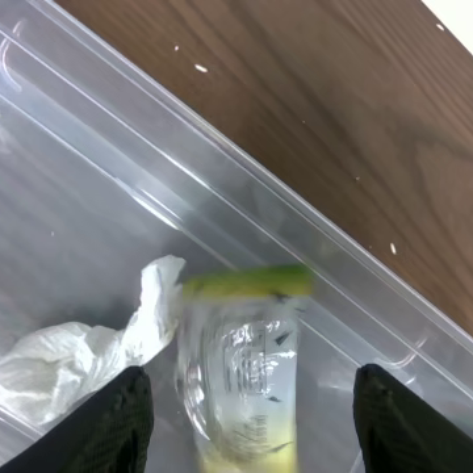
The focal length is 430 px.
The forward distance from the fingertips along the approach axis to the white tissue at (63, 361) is 0.062 m.
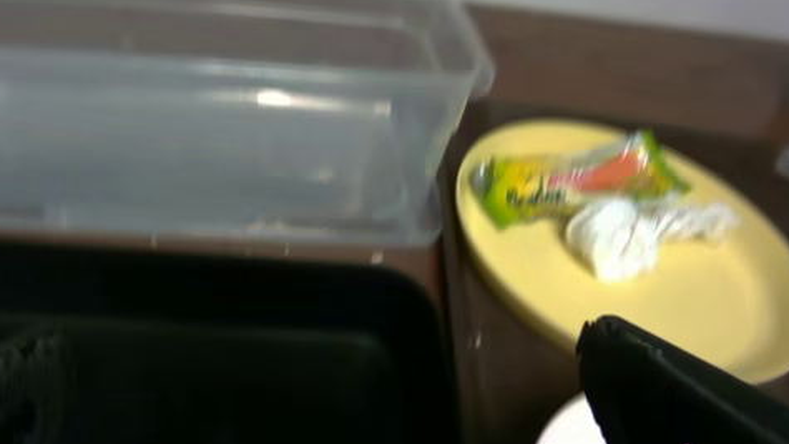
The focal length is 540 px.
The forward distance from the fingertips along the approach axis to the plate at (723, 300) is 0.153 m.
